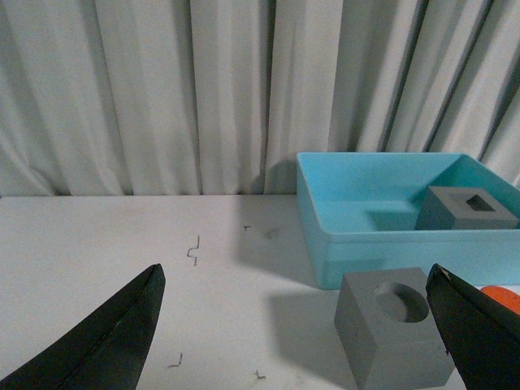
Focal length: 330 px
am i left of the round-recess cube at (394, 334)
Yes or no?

yes

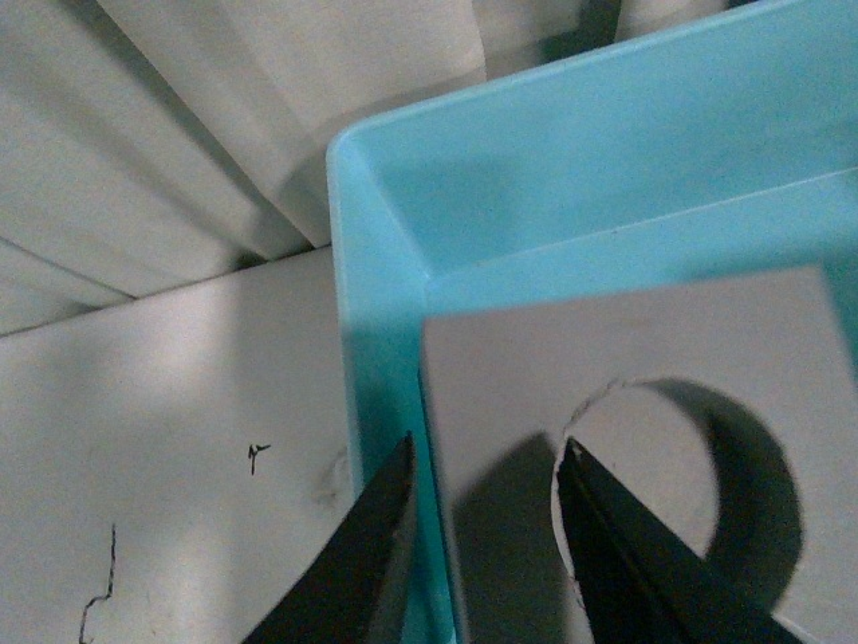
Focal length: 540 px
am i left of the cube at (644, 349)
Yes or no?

yes

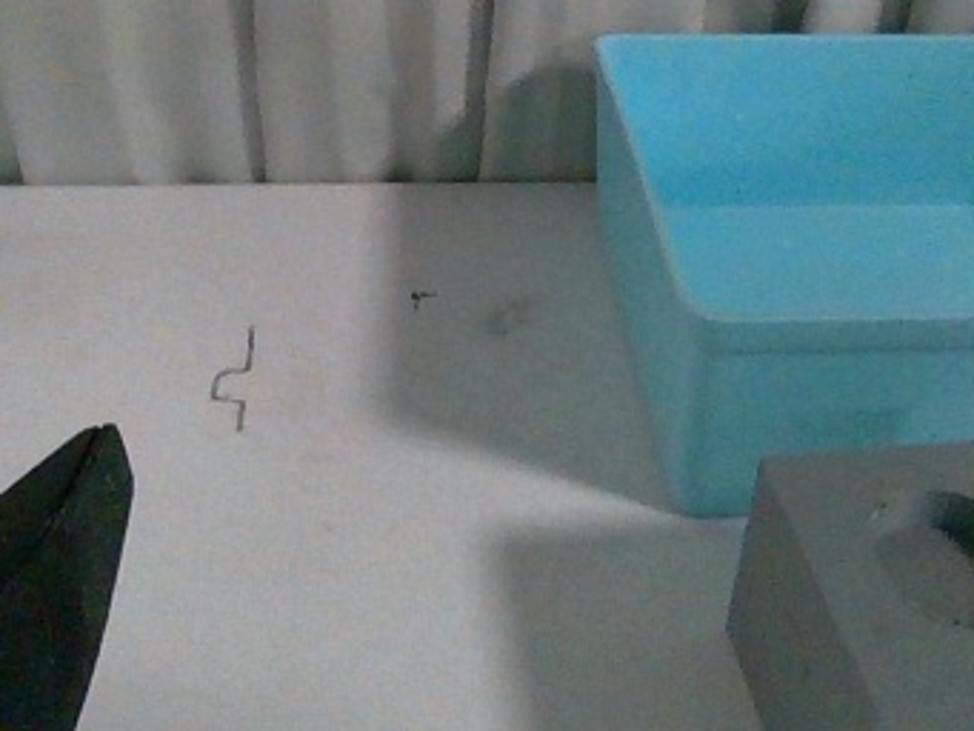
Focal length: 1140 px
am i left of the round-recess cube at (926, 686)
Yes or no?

yes

